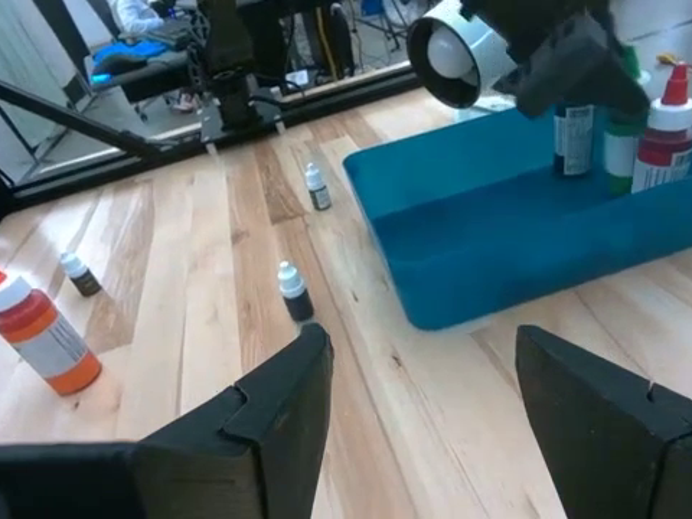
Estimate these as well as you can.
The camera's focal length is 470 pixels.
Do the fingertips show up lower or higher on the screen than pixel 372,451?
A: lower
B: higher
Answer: B
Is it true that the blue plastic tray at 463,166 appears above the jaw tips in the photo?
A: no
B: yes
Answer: B
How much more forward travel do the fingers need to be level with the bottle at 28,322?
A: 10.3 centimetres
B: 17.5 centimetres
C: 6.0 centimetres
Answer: B
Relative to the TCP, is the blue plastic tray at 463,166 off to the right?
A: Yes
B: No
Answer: A
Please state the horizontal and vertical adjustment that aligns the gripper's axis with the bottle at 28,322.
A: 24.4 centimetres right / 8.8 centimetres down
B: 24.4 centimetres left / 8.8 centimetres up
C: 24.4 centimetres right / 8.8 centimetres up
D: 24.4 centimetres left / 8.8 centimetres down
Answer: D
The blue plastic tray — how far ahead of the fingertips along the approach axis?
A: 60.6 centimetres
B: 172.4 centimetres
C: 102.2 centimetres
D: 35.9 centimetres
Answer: D
